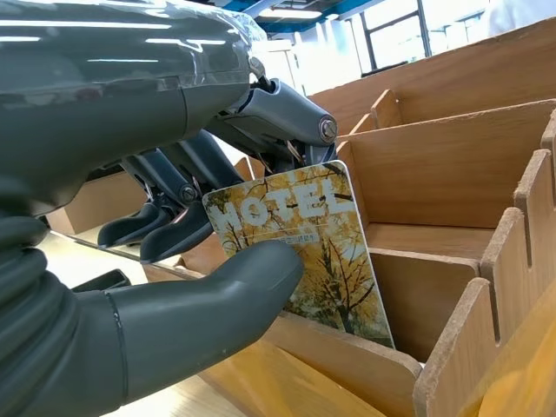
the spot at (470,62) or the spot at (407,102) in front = spot at (470,62)
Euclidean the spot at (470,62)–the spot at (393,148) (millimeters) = 68
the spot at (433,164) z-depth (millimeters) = 204
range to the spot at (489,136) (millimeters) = 180
